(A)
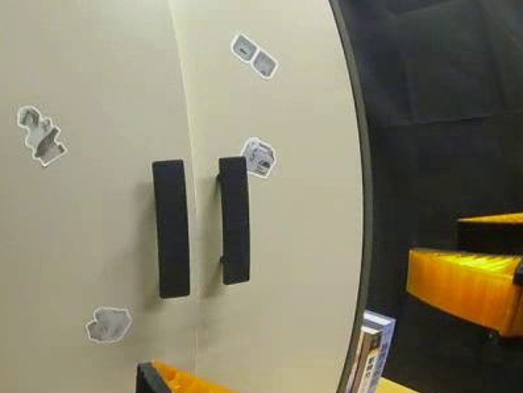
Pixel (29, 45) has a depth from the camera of 35.5 centimeters.
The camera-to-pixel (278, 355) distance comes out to 52.0 centimeters.
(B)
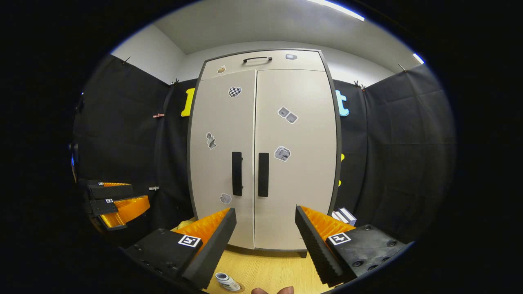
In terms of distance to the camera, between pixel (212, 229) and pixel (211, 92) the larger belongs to pixel (211, 92).
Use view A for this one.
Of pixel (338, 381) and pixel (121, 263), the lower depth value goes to pixel (121, 263).
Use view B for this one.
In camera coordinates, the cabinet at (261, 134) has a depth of 38.7 centimeters.
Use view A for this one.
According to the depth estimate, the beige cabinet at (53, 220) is 37.2 centimeters from the camera.
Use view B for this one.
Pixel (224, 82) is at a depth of 39.2 centimeters.
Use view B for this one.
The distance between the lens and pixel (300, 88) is 37.0 centimeters.
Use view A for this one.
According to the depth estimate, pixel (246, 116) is 47.8 centimeters from the camera.
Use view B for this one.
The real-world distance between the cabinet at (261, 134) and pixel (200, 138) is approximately 21.2 centimeters.
